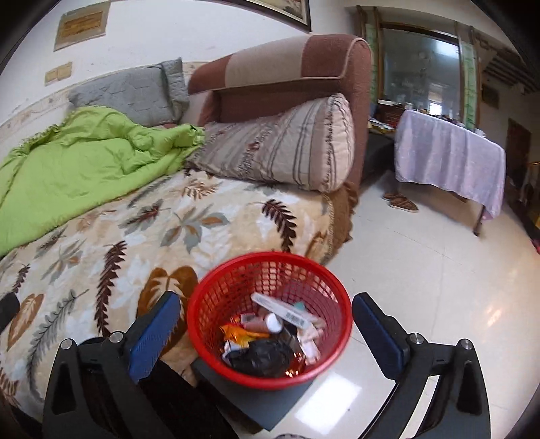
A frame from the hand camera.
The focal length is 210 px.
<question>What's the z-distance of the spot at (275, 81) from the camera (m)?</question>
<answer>0.599 m</answer>
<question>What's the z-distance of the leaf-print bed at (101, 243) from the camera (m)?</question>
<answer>0.365 m</answer>
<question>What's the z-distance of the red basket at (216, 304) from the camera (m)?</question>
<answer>0.298 m</answer>
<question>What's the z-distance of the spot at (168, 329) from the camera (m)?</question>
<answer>0.088 m</answer>
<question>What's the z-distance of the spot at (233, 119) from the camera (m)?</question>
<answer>0.891 m</answer>
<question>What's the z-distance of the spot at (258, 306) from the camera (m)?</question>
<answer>0.358 m</answer>
